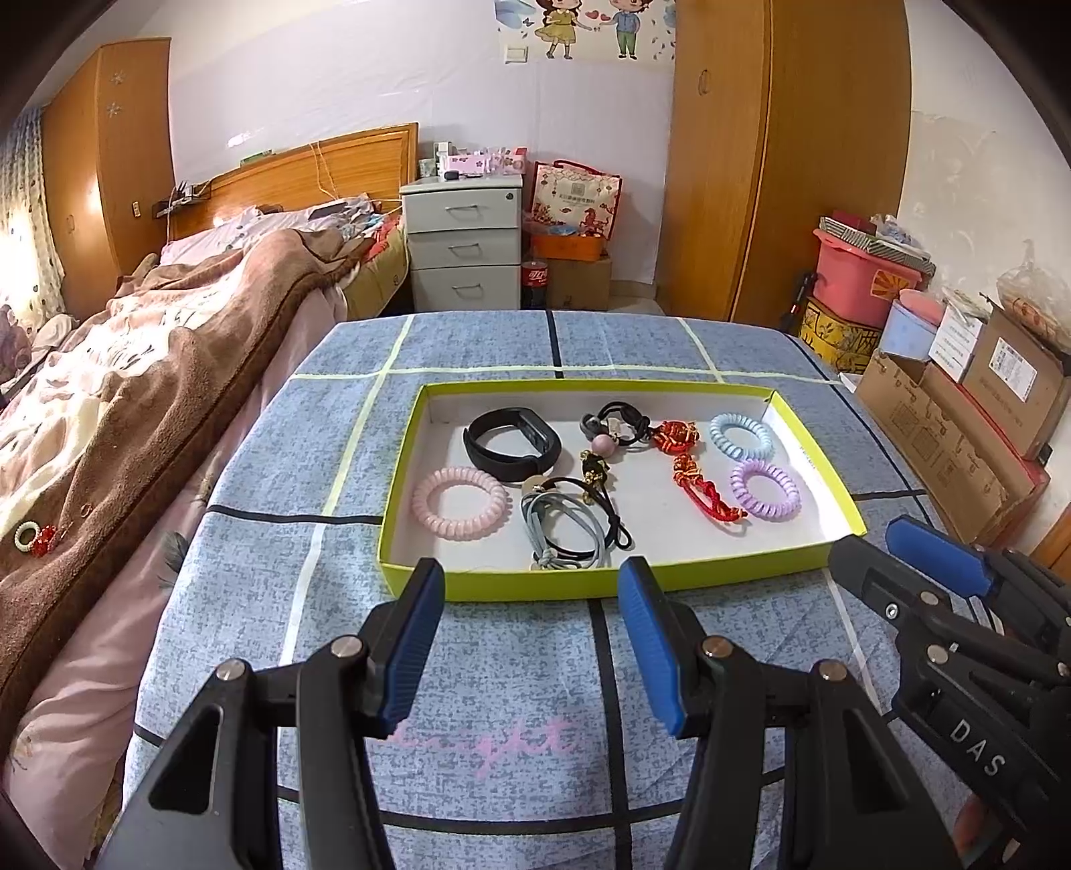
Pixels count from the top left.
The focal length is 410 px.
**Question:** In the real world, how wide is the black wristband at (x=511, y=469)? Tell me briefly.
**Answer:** Best guess: 5.6cm.

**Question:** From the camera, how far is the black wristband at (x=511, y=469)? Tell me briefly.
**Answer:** The camera is 24.6cm from the black wristband at (x=511, y=469).

